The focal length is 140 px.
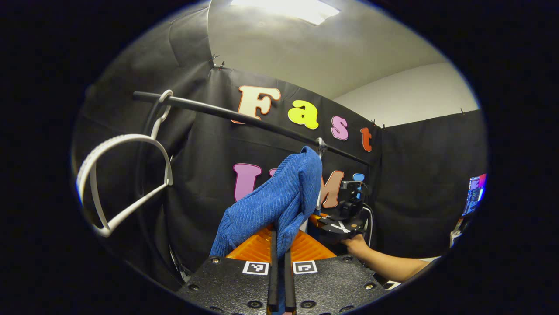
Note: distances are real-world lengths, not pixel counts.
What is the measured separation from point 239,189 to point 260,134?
33.9 centimetres

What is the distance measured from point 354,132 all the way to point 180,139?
1232mm

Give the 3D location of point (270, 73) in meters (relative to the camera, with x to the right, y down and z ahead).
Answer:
(-0.125, -1.478, 1.717)

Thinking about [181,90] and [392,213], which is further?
[392,213]

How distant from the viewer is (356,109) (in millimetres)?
1810

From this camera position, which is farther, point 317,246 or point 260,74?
point 260,74

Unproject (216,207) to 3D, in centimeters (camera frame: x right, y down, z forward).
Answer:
(-30.0, 25.5, 58.8)

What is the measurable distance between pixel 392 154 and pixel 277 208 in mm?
1422

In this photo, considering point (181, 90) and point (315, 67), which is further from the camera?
point (315, 67)

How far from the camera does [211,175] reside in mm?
599

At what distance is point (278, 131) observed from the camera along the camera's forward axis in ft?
0.874

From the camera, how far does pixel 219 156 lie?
624 mm

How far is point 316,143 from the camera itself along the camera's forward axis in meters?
0.341

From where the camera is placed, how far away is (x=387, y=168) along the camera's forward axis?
3.395ft

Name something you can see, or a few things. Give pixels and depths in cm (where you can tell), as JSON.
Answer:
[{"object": "lit screen", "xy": [475, 194]}, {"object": "forearm", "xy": [392, 264]}, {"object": "blue ribbed garment", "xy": [279, 197]}, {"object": "black rail", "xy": [227, 113], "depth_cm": 20.4}]

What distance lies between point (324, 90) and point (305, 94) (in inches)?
62.24

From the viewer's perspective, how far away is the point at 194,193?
545 mm

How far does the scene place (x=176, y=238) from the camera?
1.438 feet
